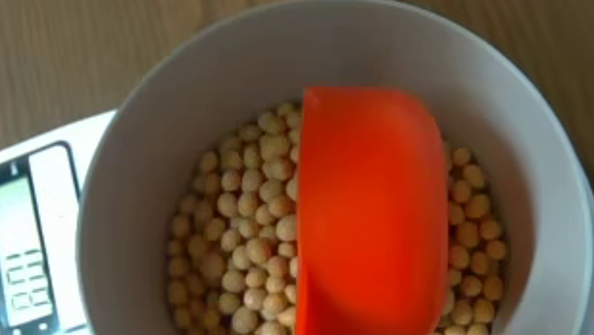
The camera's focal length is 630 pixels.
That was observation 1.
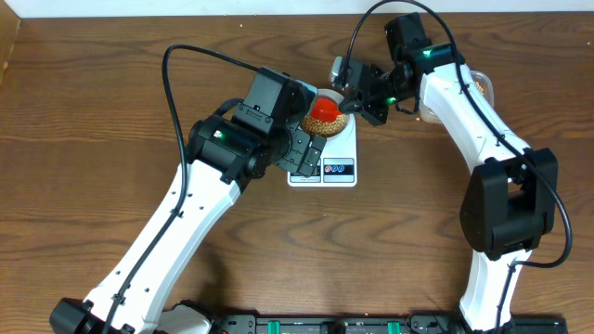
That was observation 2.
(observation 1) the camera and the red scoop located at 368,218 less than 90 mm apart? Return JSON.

{"result": false}

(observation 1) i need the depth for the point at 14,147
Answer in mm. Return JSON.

{"result_mm": 229}

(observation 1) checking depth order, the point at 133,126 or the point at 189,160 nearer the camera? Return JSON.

{"result": "point at 133,126"}

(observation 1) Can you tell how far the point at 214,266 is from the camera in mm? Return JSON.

{"result_mm": 177}

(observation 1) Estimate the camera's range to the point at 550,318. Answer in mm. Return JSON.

{"result_mm": 143}

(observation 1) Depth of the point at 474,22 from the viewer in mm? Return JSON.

{"result_mm": 248}

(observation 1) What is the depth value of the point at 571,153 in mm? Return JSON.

{"result_mm": 143}

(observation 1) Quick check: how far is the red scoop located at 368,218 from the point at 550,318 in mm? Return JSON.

{"result_mm": 56}

